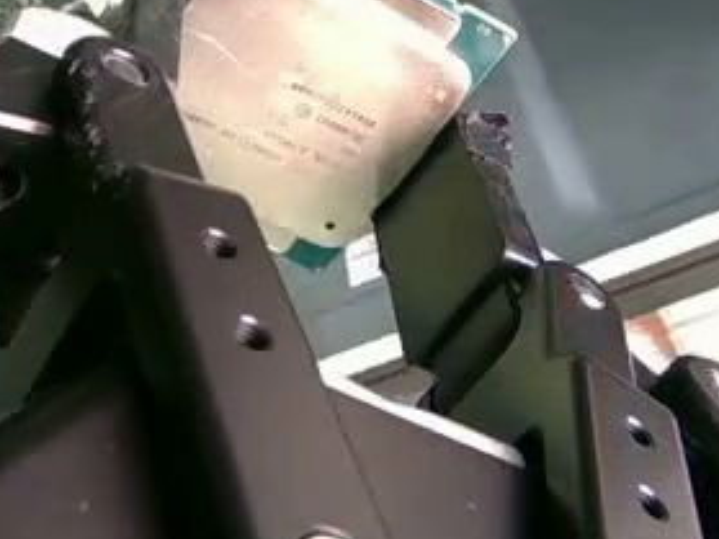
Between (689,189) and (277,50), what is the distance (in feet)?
0.406

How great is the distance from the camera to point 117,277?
8.6 centimetres

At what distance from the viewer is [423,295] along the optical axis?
0.472 ft

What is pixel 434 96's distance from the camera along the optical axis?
5.76 inches

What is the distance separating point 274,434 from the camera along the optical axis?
2.87 inches

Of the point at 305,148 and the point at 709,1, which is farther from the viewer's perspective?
the point at 709,1

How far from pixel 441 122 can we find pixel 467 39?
0.042ft

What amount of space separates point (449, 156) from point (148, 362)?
0.078m

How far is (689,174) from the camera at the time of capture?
0.234 meters

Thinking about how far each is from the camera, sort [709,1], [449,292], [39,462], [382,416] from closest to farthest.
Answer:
[39,462], [382,416], [449,292], [709,1]

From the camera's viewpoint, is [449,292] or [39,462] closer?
[39,462]

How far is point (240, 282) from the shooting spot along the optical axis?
85mm

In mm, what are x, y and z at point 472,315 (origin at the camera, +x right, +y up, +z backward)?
(14, -6, -135)

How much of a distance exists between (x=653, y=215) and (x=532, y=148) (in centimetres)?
4.4

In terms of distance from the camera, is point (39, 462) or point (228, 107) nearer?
point (39, 462)

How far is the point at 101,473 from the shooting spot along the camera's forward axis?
7.1cm

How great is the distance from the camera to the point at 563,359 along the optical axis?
109 mm

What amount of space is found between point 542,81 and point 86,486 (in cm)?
23.1

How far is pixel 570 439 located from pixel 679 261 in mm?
127

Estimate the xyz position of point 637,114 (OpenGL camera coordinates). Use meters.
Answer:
(0.067, 0.038, -0.255)

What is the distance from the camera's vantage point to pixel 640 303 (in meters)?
0.221

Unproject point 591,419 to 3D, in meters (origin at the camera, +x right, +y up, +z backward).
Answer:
(0.021, -0.013, -0.099)

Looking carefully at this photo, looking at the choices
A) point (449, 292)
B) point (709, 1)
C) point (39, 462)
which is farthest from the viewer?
point (709, 1)
